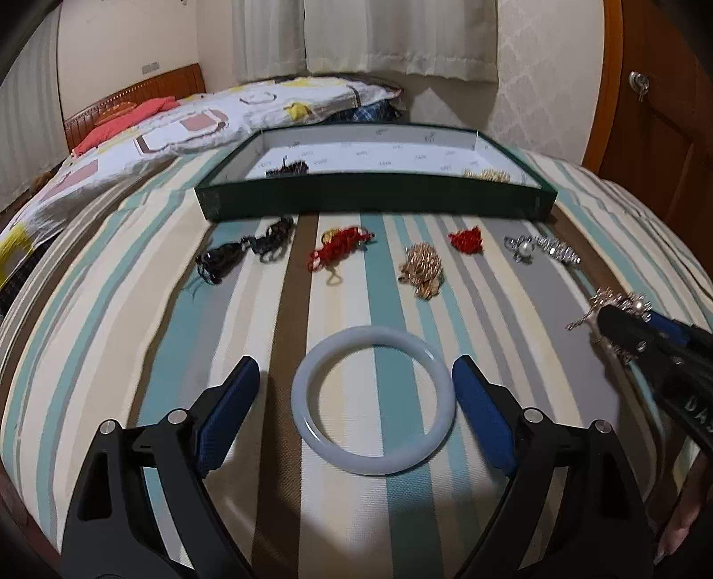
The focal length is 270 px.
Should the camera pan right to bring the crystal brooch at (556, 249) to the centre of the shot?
Yes

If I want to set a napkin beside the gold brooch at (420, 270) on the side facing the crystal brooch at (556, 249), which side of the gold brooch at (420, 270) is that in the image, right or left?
Right

